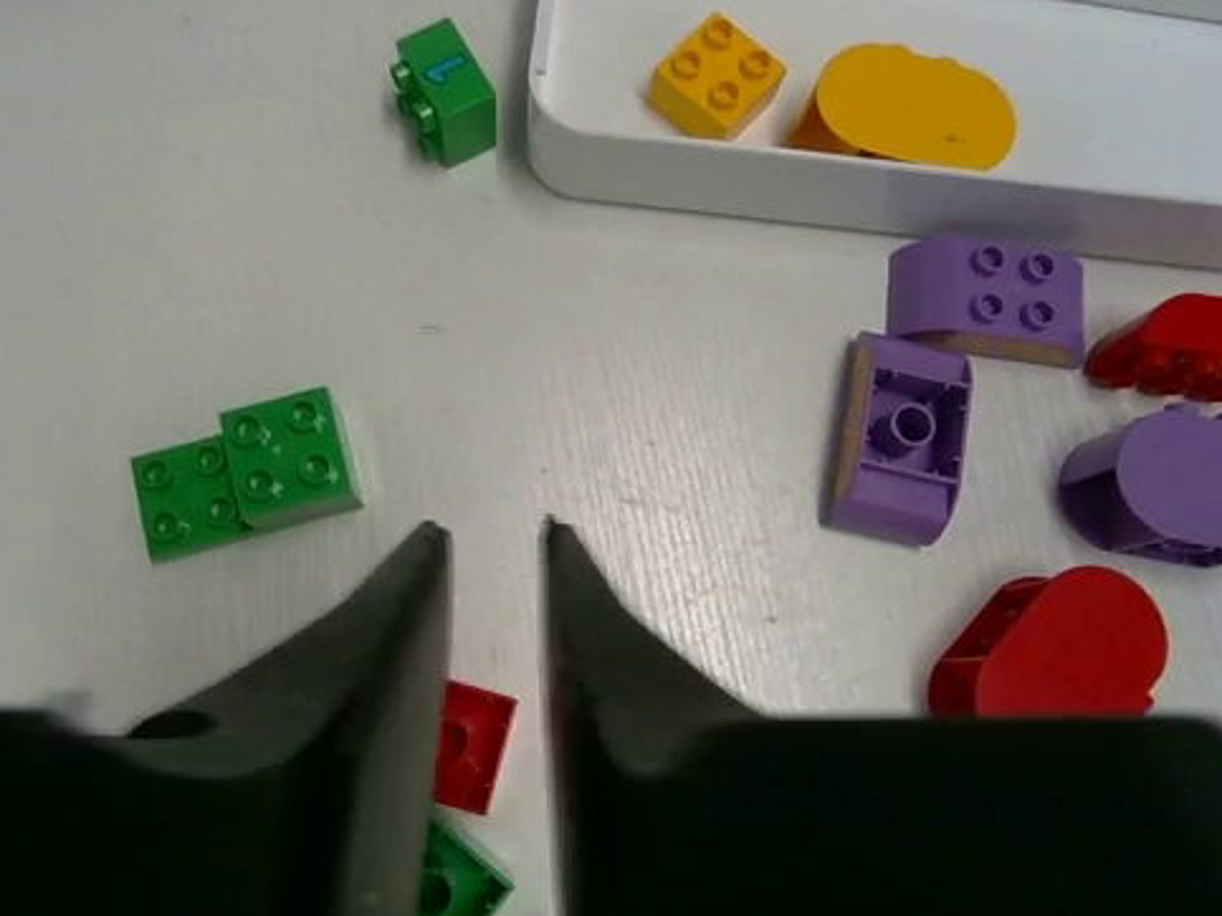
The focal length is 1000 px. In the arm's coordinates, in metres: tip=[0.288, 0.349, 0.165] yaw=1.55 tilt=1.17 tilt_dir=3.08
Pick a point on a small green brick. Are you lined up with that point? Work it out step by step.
Small green brick: at (292, 471)
Where the gripper would land if it went straight down: (472, 632)
Gap right in the image ≈ -0.052 m
Gap up in the image ≈ 0.041 m
Image right, in the arm's axes = (cos(yaw), sin(yaw)) = (cos(1.55), sin(1.55)) = (0.021, 1.000)
Image up, in the arm's axes = (-sin(yaw), cos(yaw)) = (-1.000, 0.021)
Move = gap right × image right + gap up × image up = -0.052 × (0.021, 1.000) + 0.041 × (-1.000, 0.021) = (-0.042, -0.051) m
New position = tip + move = (0.288, 0.349) + (-0.042, -0.051) = (0.246, 0.298) m
Distance to move = √((-0.042)² + (-0.051)²) = 0.066 m
Lined up (within 0.02 m)? 0.066 ≥ 0.02, so no
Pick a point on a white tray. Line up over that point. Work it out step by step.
White tray: at (1152, 158)
Where the gripper would land if it went straight down: (472, 632)
Gap right in the image ≈ 0.232 m
Gap up in the image ≈ 0.164 m
Image right, in the arm's axes = (cos(yaw), sin(yaw)) = (cos(1.55), sin(1.55)) = (0.021, 1.000)
Image up, in the arm's axes = (-sin(yaw), cos(yaw)) = (-1.000, 0.021)
Move = gap right × image right + gap up × image up = 0.232 × (0.021, 1.000) + 0.164 × (-1.000, 0.021) = (-0.159, 0.235) m
New position = tip + move = (0.288, 0.349) + (-0.159, 0.235) = (0.129, 0.584) m
Distance to move = √((-0.159)² + 0.235²) = 0.284 m
Lined up to begin with (within 0.02 m)? 0.284 ≥ 0.02, so no
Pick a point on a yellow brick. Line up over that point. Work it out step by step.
Yellow brick: at (719, 79)
Where the gripper would land if it went straight down: (472, 632)
Gap right in the image ≈ 0.073 m
Gap up in the image ≈ 0.172 m
Image right, in the arm's axes = (cos(yaw), sin(yaw)) = (cos(1.55), sin(1.55)) = (0.021, 1.000)
Image up, in the arm's axes = (-sin(yaw), cos(yaw)) = (-1.000, 0.021)
Move = gap right × image right + gap up × image up = 0.073 × (0.021, 1.000) + 0.172 × (-1.000, 0.021) = (-0.170, 0.077) m
New position = tip + move = (0.288, 0.349) + (-0.170, 0.077) = (0.118, 0.426) m
Distance to move = √((-0.170)² + 0.077²) = 0.187 m
Lined up to begin with (within 0.02 m)? 0.187 ≥ 0.02, so no
